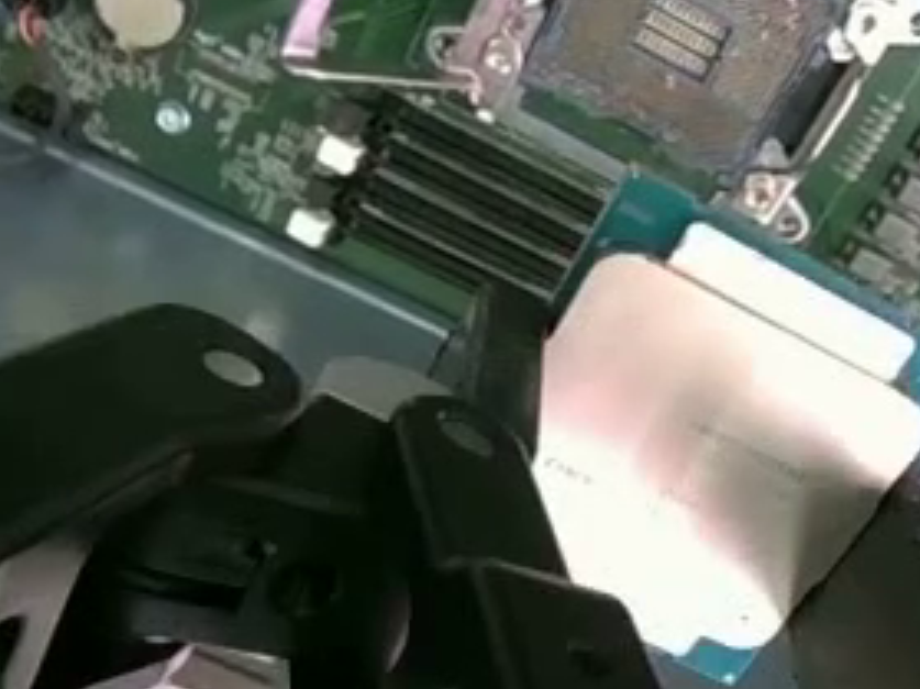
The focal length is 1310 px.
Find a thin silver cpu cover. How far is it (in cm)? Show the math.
Position in the image: (720, 456)
Edges: (551, 347), (833, 558)
Apparent size = √((833 - 551)² + (558 - 347)²) = 352 px
Actual size ≈ 4.1 cm
Distance from the camera = focal length × actual size / apparent size = 1310 × 4.1 / 352 = 15.3 cm
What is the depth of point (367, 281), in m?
0.34
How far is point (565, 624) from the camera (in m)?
0.09
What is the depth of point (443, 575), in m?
0.09
